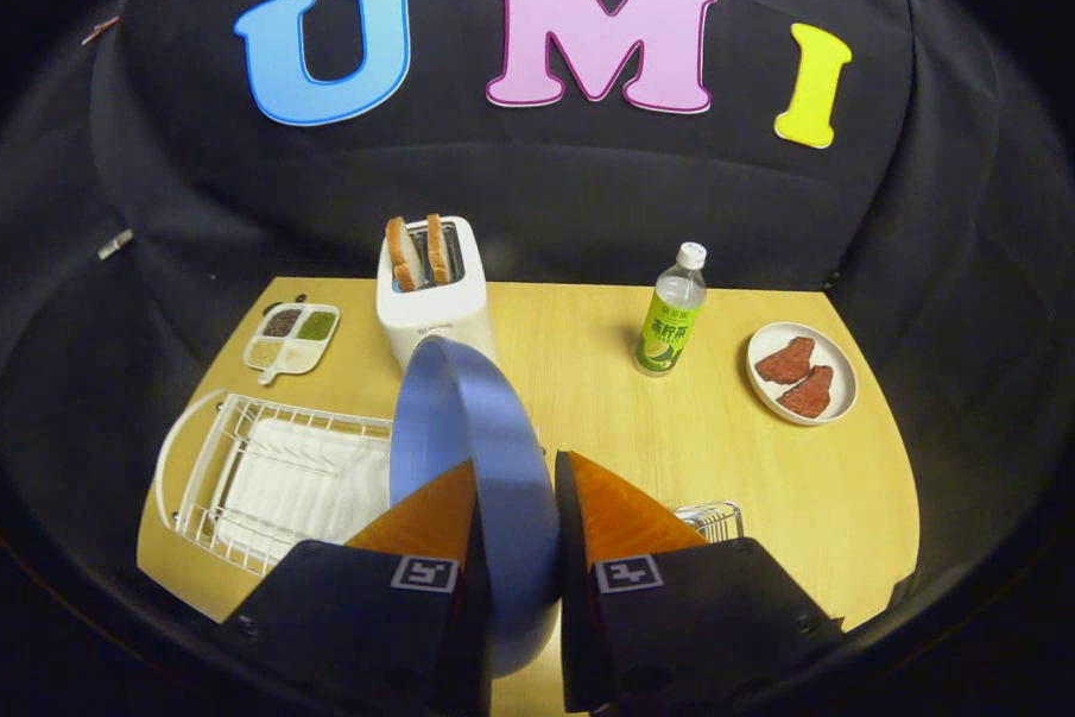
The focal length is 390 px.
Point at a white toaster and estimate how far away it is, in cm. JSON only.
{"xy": [431, 296], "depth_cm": 38.8}
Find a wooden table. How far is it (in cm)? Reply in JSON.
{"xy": [619, 433], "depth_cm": 43.1}
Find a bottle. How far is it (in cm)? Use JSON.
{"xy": [672, 314], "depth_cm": 41.6}
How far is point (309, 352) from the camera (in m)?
0.497
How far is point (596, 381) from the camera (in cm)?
49.2
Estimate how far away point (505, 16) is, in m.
0.385
